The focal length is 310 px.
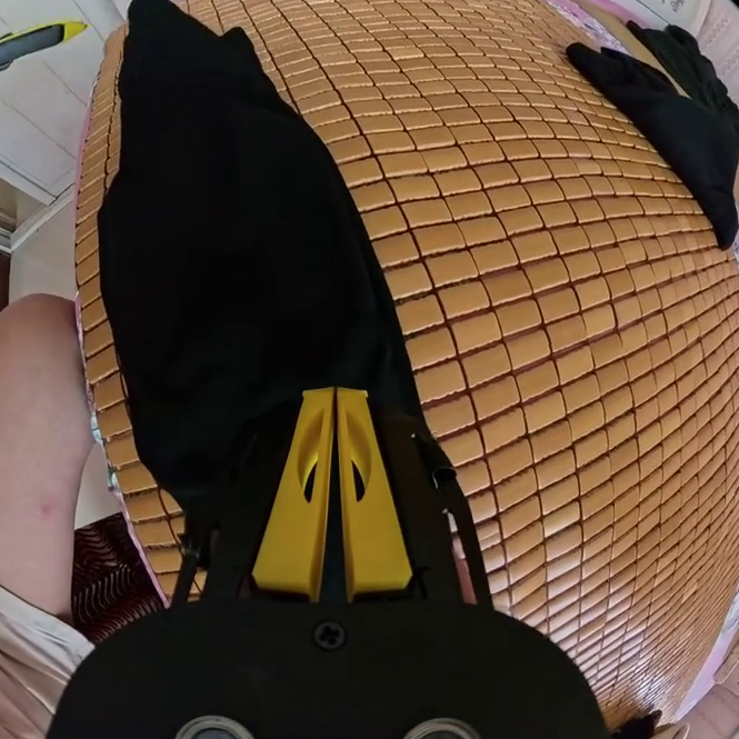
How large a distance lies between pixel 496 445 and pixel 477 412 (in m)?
0.03

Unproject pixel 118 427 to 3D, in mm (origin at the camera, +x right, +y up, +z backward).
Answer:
(-192, -42, -186)

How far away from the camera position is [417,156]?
0.727ft

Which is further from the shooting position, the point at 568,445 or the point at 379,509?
the point at 568,445

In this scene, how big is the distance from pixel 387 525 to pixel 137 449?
0.700 ft

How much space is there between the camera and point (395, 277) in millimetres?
209

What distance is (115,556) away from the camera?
1.101ft

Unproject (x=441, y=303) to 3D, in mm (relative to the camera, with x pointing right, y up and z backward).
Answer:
(50, 45, -212)

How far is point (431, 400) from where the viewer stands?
0.21m

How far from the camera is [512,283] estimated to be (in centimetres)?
21.9

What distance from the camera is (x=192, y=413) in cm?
18.8

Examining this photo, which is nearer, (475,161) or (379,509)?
(379,509)

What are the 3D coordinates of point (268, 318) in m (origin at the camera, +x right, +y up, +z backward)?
(-0.065, 0.034, -0.195)

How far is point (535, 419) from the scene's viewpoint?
0.21 meters

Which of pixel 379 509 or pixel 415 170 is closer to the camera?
pixel 379 509

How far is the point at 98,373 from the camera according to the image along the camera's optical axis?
18.9 cm

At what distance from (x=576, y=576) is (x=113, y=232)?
0.51 metres

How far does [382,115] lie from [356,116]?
0.02 metres

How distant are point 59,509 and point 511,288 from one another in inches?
18.10

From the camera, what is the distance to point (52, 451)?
0.18m

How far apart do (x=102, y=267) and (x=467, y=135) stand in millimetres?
334
